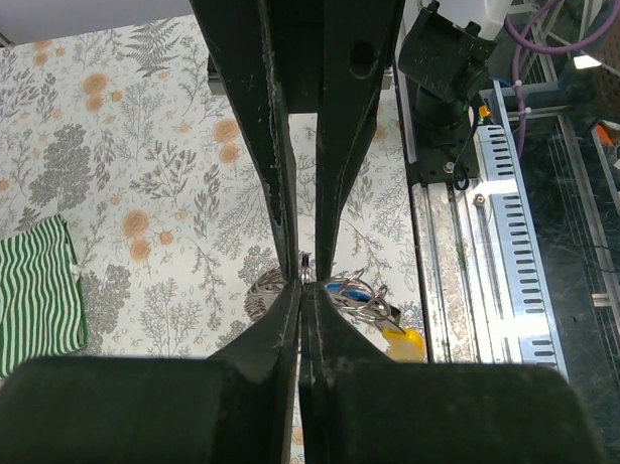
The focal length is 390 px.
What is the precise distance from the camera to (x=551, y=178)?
18.19 inches

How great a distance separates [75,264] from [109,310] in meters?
0.09

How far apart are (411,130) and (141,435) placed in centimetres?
52.7

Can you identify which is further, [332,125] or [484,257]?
[484,257]

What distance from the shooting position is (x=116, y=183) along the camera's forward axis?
1.846ft

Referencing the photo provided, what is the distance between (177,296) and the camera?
48.6cm

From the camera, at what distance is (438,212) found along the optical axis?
47.0 centimetres

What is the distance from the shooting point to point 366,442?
0.096 feet

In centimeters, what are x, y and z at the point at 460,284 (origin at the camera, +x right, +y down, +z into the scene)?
(16.8, 5.9, 43.7)

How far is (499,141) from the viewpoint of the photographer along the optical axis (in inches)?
19.30

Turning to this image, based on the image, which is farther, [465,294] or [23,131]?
[23,131]

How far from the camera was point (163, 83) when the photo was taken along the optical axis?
2.024 ft

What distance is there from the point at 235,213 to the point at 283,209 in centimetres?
38.9

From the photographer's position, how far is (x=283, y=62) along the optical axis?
11.7 centimetres

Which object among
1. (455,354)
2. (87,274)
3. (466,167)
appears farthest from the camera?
(87,274)

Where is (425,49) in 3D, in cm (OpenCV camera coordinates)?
(11.6, -18.3, 39.4)

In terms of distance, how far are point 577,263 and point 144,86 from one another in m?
0.65
